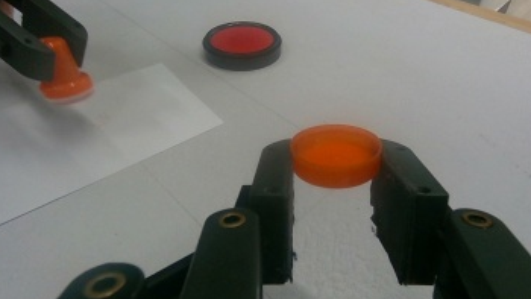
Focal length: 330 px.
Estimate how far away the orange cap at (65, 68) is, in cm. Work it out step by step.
Real span ~ 3.3 cm
Edge pixels: (65, 43), (65, 102)
Span in pixels = 102 - 43 = 59 px
Distance from the camera = focal length * real span / span in pixels = 330 * 3.3 / 59 = 18.5 cm
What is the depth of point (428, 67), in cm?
29.5
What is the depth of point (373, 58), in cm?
30.1
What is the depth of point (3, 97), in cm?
23.6
